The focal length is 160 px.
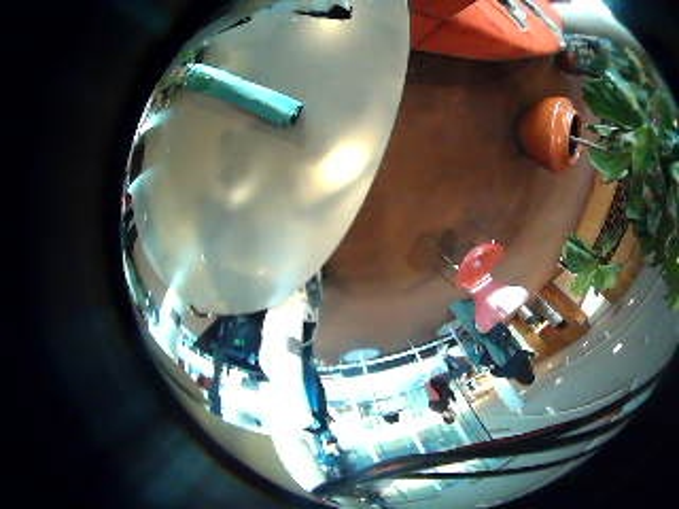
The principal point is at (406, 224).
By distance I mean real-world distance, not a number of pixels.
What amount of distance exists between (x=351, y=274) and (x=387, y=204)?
680mm

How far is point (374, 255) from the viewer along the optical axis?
1248 millimetres

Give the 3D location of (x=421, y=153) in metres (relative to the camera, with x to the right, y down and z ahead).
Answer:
(0.086, -0.461, 0.986)

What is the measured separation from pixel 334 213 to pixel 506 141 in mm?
1516

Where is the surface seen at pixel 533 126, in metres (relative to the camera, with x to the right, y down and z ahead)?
(0.962, -0.751, 0.883)

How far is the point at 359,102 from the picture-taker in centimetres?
15.9

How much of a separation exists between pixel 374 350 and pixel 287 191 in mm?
2999

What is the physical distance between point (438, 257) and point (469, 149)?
3.311 feet

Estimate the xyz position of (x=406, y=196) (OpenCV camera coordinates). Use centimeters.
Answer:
(-1.2, -19.5, 109.9)

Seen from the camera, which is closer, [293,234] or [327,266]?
[293,234]

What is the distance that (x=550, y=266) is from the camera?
3758mm

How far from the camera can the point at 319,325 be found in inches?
57.64

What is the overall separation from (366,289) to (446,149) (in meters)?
1.368

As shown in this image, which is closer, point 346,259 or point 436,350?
point 346,259

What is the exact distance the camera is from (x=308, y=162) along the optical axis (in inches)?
6.69

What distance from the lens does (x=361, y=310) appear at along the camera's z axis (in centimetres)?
154.9

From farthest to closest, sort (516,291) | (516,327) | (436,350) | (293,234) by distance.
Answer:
(516,327), (436,350), (516,291), (293,234)

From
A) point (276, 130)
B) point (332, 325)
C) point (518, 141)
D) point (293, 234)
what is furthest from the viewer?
point (332, 325)

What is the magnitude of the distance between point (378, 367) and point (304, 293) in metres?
3.306

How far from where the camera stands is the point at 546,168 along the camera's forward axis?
1064mm

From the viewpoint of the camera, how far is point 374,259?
50.02 inches

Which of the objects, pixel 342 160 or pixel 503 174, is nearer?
pixel 342 160

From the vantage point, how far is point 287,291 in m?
0.241
